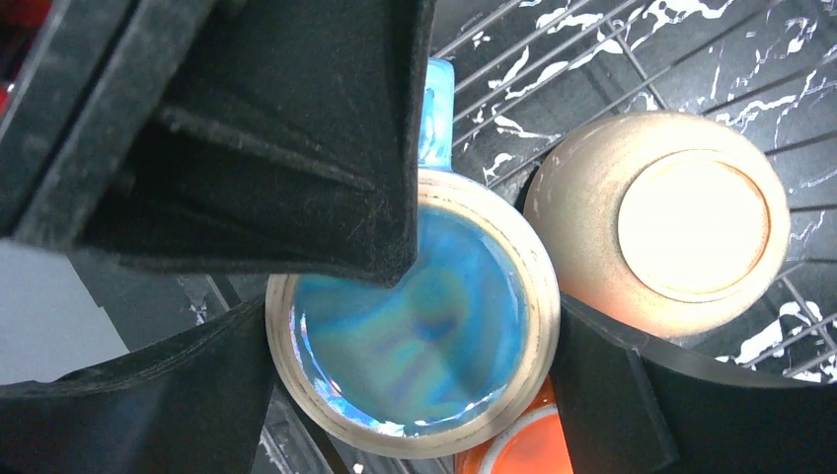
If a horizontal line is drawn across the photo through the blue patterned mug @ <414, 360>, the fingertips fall above it.
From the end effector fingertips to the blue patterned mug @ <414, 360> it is 1.4 in.
